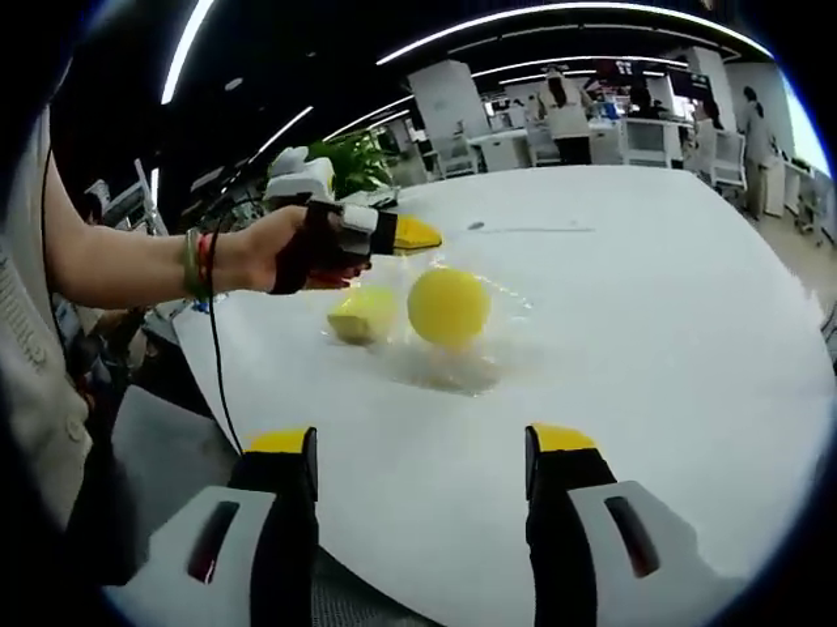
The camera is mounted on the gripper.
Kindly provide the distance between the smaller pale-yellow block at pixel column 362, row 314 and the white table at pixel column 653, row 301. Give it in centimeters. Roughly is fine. 38 centimeters
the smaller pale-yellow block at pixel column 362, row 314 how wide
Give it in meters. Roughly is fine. 0.10 meters
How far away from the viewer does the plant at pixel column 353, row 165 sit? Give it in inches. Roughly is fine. 29 inches
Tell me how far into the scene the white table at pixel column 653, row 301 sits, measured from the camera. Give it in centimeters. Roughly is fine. 25 centimeters
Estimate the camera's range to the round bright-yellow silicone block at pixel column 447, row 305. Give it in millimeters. 263 millimeters
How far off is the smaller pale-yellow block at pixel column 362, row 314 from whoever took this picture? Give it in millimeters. 368 millimeters
